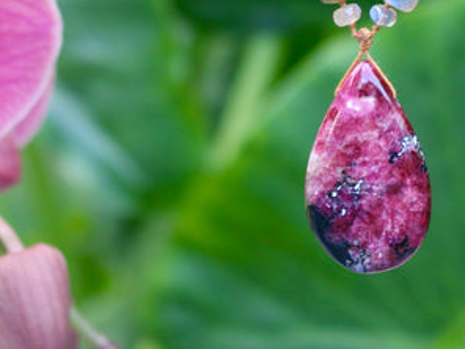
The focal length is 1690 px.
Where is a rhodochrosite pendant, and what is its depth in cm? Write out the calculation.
Pixel: (368, 176)
Edges: (362, 57), (373, 272)
Span in the image = sqrt((373 - 362)**2 + (272 - 57)**2) = 215 px
Physical span ~ 4.2 cm
Depth = focal length * physical span / span in the image = 1690 * 4.2 / 215 = 33.0 cm
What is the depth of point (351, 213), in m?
0.327
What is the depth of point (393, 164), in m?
0.330
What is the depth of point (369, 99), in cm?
33.3
